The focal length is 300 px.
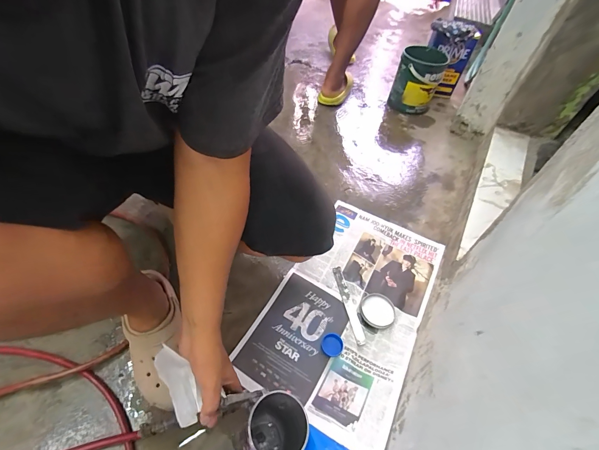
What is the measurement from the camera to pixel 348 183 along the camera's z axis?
96.2 centimetres

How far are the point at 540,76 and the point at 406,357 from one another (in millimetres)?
894

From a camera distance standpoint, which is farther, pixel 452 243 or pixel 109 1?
pixel 452 243

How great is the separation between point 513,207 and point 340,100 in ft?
3.07

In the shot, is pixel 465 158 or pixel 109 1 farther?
pixel 465 158

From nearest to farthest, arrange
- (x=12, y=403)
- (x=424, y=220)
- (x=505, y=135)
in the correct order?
1. (x=12, y=403)
2. (x=424, y=220)
3. (x=505, y=135)

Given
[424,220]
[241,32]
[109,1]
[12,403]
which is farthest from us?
[424,220]

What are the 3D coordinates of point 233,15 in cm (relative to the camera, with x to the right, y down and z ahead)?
(-4.8, -15.3, 21.6)

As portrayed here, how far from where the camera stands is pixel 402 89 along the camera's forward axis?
1.17 m

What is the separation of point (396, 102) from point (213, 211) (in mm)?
1090

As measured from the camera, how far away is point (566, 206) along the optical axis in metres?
0.31

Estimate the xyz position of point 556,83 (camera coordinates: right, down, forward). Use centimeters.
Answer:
(73.2, -40.1, 84.1)

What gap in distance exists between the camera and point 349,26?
1.09m

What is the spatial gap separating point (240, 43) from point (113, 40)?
0.09m

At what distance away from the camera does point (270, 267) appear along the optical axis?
72.2cm

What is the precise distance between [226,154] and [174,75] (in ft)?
0.33

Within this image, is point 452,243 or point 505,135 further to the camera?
point 505,135

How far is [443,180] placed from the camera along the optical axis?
991mm

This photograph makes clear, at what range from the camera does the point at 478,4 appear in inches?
78.61

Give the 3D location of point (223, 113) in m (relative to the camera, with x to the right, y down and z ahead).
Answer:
(-0.074, -0.109, 0.288)

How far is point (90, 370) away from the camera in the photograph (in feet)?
1.82

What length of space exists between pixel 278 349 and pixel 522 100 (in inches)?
40.46

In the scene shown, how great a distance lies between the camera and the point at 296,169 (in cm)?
48.8
